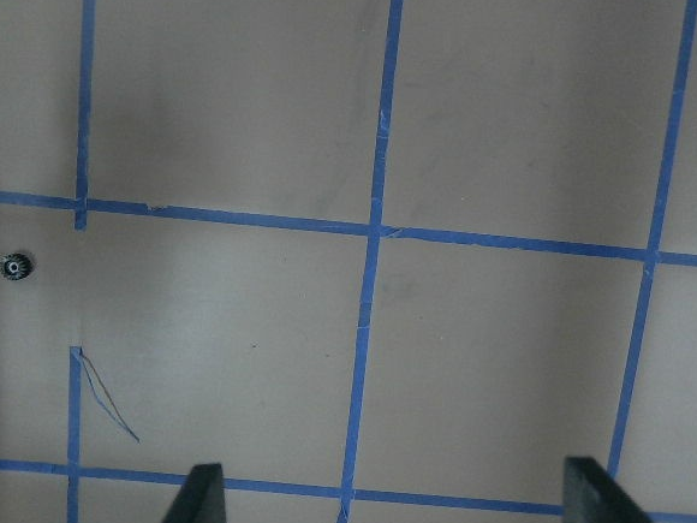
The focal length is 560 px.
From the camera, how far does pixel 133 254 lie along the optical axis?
47.4cm

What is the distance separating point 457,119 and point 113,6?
0.290 metres

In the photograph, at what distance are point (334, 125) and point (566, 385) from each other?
0.303 meters

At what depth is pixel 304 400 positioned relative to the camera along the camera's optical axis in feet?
1.617

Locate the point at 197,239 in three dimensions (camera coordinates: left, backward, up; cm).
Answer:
(12.7, -47.3, 1.8)

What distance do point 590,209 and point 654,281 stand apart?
86mm

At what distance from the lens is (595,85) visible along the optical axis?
0.459 metres

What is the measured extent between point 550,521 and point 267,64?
0.475 metres

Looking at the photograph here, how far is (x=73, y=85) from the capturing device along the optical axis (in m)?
0.455

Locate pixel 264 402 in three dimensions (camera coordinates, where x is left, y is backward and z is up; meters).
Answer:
(0.074, -0.492, -0.124)

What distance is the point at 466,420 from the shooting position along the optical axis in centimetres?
49.7

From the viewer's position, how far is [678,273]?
0.481 meters

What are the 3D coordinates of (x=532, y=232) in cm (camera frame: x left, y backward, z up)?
(-15.6, -47.5, 2.4)

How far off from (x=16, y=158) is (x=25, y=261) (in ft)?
0.282

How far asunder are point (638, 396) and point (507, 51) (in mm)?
320

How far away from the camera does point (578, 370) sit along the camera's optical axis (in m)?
0.492

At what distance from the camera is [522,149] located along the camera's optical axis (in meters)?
0.466

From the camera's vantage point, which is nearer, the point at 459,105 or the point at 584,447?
the point at 459,105

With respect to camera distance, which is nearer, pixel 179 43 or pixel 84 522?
pixel 179 43

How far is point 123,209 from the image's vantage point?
0.468m

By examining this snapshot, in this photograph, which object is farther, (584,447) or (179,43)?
(584,447)
